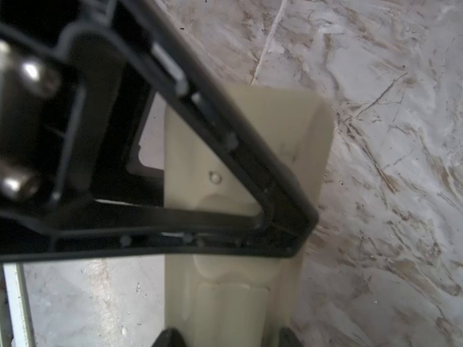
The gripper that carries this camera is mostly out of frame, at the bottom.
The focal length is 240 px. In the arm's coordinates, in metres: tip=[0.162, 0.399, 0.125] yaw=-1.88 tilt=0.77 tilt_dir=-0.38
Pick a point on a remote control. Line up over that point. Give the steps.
Remote control: at (237, 307)
Going straight down, the gripper lands at: (223, 341)
Gap right in the image ≈ 0.003 m
Gap up in the image ≈ 0.014 m
Image right, in the arm's axes = (cos(yaw), sin(yaw)) = (cos(-1.88), sin(-1.88)) = (-0.304, -0.953)
Image up, in the arm's axes = (-sin(yaw), cos(yaw)) = (0.953, -0.304)
Move = gap right * image right + gap up * image up = 0.003 * (-0.304, -0.953) + 0.014 * (0.953, -0.304) = (0.012, -0.007) m
Goal = tip + move = (0.162, 0.399) + (0.012, -0.007) = (0.174, 0.392) m
Length of the move = sqrt(0.012^2 + (-0.007)^2) = 0.014 m
Already lined up (within 0.02 m)? 0.014 < 0.02, so yes
